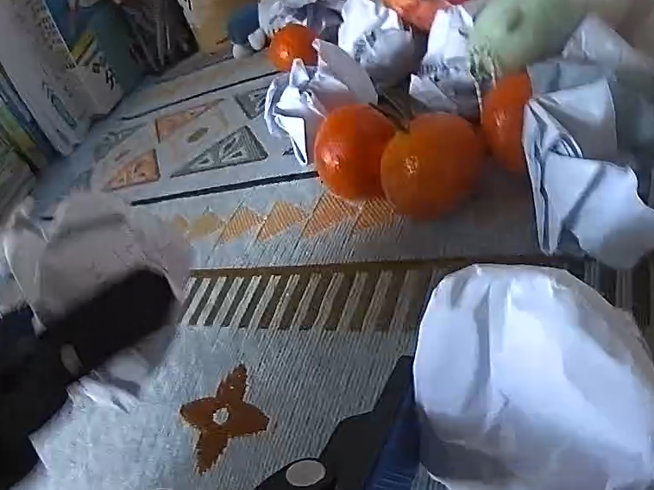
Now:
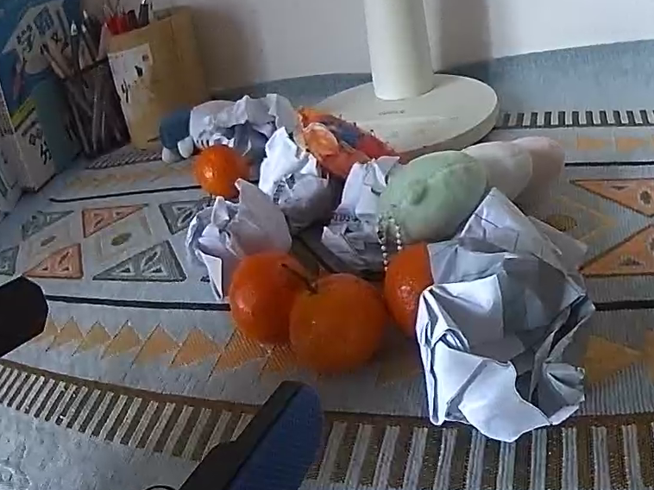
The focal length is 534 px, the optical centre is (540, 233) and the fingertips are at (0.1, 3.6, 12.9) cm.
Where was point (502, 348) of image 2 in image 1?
[619, 159]
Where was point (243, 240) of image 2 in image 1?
[326, 97]
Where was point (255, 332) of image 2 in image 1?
[345, 187]
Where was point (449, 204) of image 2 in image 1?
[545, 29]
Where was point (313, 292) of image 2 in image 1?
[406, 132]
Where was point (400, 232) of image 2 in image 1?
[494, 64]
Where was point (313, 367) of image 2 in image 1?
[408, 216]
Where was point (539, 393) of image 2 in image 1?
out of view
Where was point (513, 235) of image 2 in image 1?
[616, 57]
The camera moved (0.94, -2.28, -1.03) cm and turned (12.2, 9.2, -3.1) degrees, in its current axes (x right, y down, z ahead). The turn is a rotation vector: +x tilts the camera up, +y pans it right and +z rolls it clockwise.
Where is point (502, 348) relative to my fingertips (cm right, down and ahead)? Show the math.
Same point in image 1: (619, 159)
Lens distortion: small
Without the rotation = (619, 159) rotated by (-12.2, -9.2, 3.1) degrees = (533, 276)
Shift in y = 276 - 348 = -72 px
Pixels from centre = 276 - 233 = 43 px
Depth = (focal length · move down - pixels from centre · move ahead) / shift = (534 · (-2.28) - 43 · (-1.03)) / (-72) = (-1217.52 - (-44.29)) / (-72) = -1173.23 / (-72) = 16.3 cm
Right of the camera = (x - centre x) · depth / focal length = (502 - 540) · 16.3 / 534 = -1.2 cm
Down from the camera = (y - centre y) · depth / focal length = (348 - 233) · 16.3 / 534 = 3.5 cm
From the fingertips = (right, down, depth) - fingertips = (-1.2, 3.5, 16.3) - (0.1, 3.6, 12.9) = (-1.3, -0.1, 3.4) cm
Would the fingertips close on that exact spot? no
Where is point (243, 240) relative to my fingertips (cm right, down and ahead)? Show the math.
Same point in image 1: (326, 97)
Lens distortion: too large to triangulate
Depth by eye ≈ 21.1 cm
Right of the camera ≈ -13.2 cm
Down from the camera ≈ 0.3 cm
From the fingertips = (right, down, depth) - fingertips = (-13.2, 0.3, 21.1) - (0.1, 3.6, 12.9) = (-13.3, -3.3, 8.2) cm
Would the fingertips close on that exact spot? no
